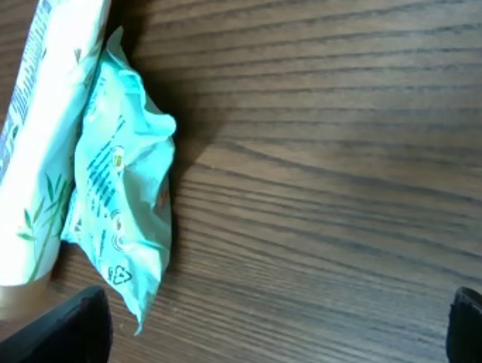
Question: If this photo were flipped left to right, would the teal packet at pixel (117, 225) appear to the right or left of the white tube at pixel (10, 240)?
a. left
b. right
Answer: a.

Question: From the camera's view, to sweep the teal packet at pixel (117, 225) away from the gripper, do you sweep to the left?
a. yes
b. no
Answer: a.

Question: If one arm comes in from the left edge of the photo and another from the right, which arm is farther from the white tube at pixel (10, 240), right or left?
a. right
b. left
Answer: a.

